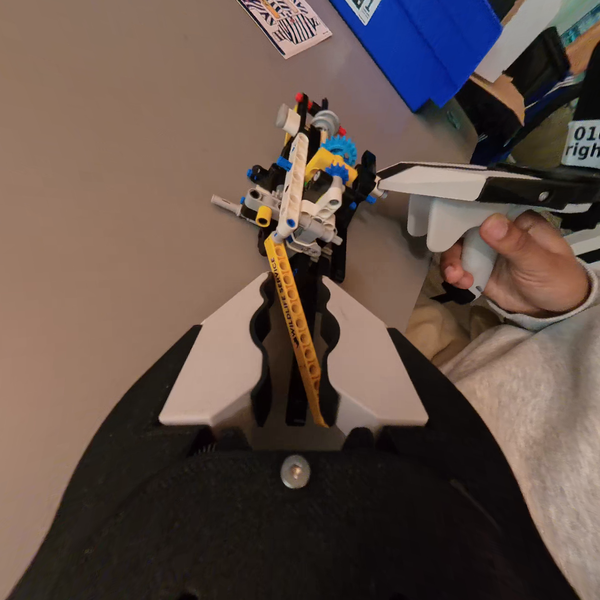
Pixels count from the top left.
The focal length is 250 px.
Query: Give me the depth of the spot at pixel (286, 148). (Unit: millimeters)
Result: 153 millimetres
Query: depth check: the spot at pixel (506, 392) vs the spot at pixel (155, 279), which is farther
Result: The spot at pixel (506, 392)
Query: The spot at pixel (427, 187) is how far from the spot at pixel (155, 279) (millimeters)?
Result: 176 millimetres
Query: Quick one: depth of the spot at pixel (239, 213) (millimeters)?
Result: 149 millimetres
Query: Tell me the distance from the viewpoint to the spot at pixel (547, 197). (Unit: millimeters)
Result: 160 millimetres
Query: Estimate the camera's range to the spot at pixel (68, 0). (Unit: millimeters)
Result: 139 millimetres
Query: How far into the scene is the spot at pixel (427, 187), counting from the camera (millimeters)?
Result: 169 millimetres
